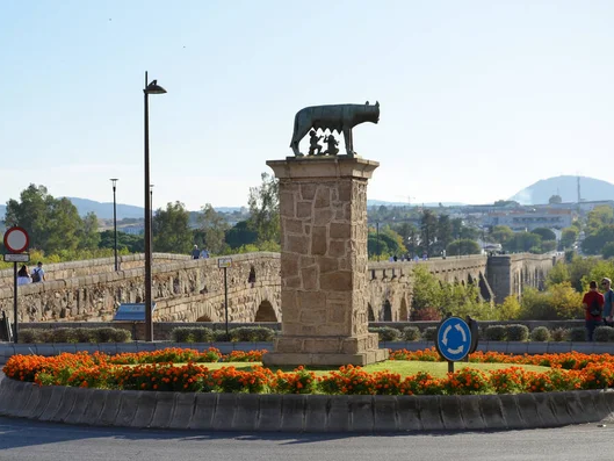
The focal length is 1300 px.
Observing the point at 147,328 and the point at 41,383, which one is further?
the point at 147,328

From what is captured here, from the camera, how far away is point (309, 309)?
56.3 feet

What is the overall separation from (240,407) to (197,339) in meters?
11.9

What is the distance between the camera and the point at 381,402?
14.4m

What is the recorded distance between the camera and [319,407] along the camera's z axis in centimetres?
1440

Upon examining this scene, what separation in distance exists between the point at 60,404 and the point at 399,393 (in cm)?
412

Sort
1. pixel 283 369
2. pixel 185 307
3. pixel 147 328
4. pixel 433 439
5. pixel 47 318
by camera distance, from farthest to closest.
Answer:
pixel 185 307, pixel 47 318, pixel 147 328, pixel 283 369, pixel 433 439

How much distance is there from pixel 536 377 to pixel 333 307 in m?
3.01

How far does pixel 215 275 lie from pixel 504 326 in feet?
78.9

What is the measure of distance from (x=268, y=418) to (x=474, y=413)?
229 cm

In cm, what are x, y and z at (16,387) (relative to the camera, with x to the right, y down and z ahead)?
(-366, 198, 1642)

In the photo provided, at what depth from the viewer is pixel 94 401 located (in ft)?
50.2

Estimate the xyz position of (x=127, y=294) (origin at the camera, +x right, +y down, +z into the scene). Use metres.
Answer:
(-5.47, 1.94, 39.56)

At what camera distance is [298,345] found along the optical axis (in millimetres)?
17141

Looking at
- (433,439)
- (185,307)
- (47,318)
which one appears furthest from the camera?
(185,307)

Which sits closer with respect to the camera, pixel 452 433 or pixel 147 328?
pixel 452 433

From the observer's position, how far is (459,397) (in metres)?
14.5

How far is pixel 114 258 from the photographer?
5037cm

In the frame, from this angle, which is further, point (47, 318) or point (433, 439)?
point (47, 318)

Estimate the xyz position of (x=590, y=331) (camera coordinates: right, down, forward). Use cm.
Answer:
(554, 198, 2549)

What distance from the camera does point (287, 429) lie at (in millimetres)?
14351

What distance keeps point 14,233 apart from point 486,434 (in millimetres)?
12384

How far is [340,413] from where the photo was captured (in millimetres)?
14352
